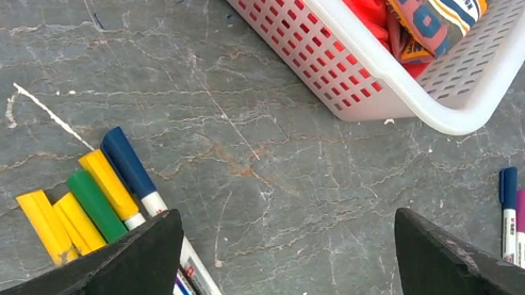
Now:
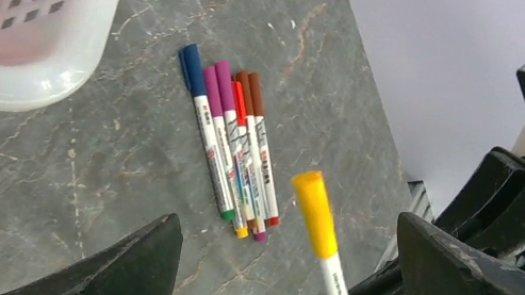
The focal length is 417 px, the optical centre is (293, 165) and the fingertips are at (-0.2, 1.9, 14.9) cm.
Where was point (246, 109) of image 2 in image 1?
out of view
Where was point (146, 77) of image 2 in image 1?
[470, 179]
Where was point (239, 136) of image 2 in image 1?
out of view
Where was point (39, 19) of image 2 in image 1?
[450, 97]
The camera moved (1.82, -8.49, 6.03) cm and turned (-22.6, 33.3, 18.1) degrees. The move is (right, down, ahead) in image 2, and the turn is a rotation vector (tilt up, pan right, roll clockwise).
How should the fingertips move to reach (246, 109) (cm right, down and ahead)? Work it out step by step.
In image 1: out of view, so can't triangulate
Depth ≈ 36.3 cm
Right of the camera = (x - centre x) × depth / focal length = (246 - 293) × 36.3 / 417 = -4.1 cm
Down from the camera = (y - centre y) × depth / focal length = (109 - 165) × 36.3 / 417 = -4.9 cm
Offset = (right, down, depth) - fingertips = (-4.1, -4.9, 36.3) - (-0.2, 1.9, 14.9) = (-3.9, -6.8, 21.4) cm
Would closing now pinch that exact spot? no
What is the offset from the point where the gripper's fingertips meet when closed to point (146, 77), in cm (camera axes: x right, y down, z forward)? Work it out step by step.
In image 1: (470, 179)
Lens distortion: small
Without the rotation = (470, 179) rotated by (22.6, -33.3, -18.1) degrees = (190, -9)
Disparity in y = -9 - 77 = -86 px
Pixels from centre = -9 - 165 = -174 px
Depth = (focal length × move down - pixels from centre × move ahead) / disparity = (417 × (-8.49) - (-174) × 6.03) / (-86) = (-3540.33 - (-1049.22)) / (-86) = -2491.11 / (-86) = 29.0 cm
Right of the camera = (x - centre x) × depth / focal length = (146 - 293) × 29.0 / 417 = -10.2 cm
Down from the camera = (y - centre y) × depth / focal length = (77 - 165) × 29.0 / 417 = -6.1 cm
Offset = (right, down, depth) - fingertips = (-10.2, -6.1, 29.0) - (-0.2, 1.9, 14.9) = (-10.0, -8.0, 14.1) cm
Would closing now pinch that exact spot? no
